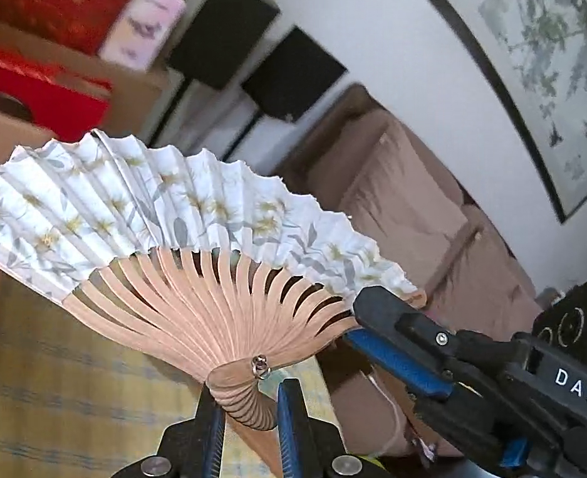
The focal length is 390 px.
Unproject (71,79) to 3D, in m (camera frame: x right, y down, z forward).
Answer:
(-0.330, -0.260, 0.491)

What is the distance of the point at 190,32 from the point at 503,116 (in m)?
1.260

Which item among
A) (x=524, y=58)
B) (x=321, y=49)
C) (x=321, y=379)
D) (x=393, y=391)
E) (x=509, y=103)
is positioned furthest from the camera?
(x=509, y=103)

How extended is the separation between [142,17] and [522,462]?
74.8 cm

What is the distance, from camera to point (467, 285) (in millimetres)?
1490

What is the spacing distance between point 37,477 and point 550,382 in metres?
0.301

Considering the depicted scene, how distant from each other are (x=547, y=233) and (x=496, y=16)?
1439mm

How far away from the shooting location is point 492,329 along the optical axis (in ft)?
5.569

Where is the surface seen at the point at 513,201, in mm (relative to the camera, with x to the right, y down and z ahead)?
(1101, -219, 1711)

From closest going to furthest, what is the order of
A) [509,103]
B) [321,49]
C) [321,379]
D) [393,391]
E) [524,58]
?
[321,379] → [321,49] → [393,391] → [524,58] → [509,103]

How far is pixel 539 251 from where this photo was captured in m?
2.103

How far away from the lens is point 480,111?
1.329 meters

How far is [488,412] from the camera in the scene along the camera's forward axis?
0.542ft

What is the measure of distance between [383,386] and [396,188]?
0.550 metres

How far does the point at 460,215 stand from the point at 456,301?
36.4 cm

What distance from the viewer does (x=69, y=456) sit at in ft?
0.697

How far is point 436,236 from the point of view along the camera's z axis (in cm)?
125.0

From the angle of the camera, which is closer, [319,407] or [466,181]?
[319,407]

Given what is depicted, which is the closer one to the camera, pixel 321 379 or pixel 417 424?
pixel 321 379

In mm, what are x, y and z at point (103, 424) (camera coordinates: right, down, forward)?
(-149, 144, 253)

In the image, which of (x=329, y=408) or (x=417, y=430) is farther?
(x=417, y=430)

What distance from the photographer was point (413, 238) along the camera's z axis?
1179mm

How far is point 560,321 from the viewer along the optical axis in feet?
0.626
